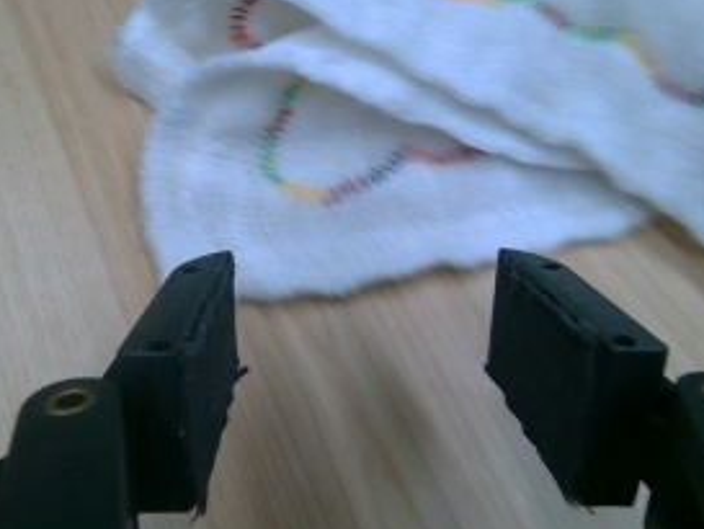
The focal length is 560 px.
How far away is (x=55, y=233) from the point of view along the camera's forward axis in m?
0.13

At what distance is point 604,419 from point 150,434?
0.186 ft

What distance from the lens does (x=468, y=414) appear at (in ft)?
0.42

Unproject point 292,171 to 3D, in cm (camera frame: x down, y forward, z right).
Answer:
(-2.4, 14.4, -1.5)

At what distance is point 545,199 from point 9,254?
133mm

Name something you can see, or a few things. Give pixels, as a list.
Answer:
- towel [547, 99]

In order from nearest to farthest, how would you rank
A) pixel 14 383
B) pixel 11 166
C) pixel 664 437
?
pixel 664 437, pixel 14 383, pixel 11 166

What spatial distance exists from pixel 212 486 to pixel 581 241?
108 millimetres

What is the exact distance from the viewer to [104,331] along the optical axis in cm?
12.2

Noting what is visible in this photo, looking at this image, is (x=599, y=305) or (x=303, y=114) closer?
(x=599, y=305)

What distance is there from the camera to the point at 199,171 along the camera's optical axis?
0.14 meters

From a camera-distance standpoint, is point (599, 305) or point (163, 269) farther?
point (163, 269)

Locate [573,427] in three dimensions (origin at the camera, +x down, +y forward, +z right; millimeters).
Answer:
(21, 76, 29)

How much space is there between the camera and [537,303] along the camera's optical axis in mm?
84

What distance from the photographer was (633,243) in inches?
6.03

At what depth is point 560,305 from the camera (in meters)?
0.08

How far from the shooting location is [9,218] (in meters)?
0.13

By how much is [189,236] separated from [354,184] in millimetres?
45
